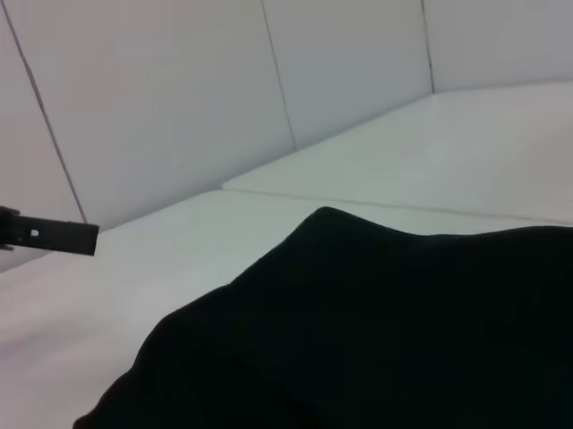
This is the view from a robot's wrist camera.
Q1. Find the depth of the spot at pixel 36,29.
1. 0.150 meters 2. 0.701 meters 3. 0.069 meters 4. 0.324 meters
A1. 2

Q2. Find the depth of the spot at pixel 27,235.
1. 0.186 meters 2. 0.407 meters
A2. 2

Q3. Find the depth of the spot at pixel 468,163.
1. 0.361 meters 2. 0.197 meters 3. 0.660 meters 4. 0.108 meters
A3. 3

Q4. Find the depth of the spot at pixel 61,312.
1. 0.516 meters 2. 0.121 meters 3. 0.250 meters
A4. 1

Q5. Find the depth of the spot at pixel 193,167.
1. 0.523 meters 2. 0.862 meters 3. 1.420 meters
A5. 2

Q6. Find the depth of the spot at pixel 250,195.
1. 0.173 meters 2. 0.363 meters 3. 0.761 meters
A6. 3

